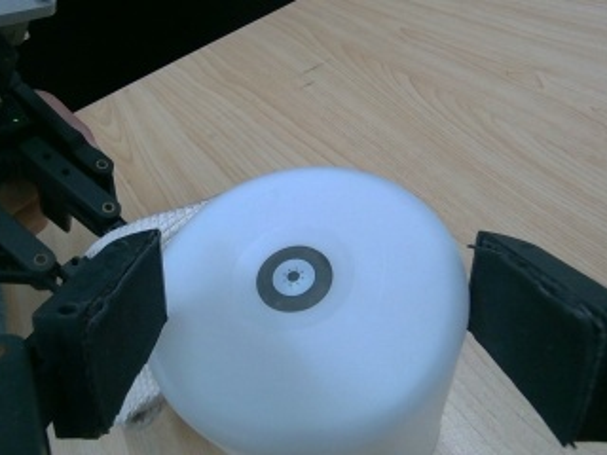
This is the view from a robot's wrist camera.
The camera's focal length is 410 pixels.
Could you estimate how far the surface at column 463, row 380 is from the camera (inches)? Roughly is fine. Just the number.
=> 8
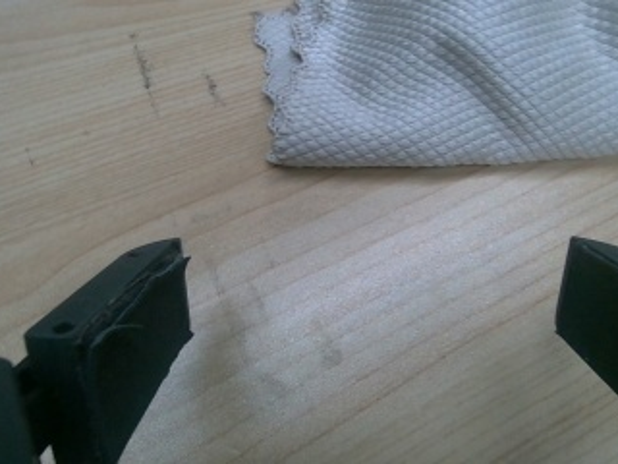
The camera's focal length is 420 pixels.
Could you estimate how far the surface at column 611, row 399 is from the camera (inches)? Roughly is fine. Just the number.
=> 4
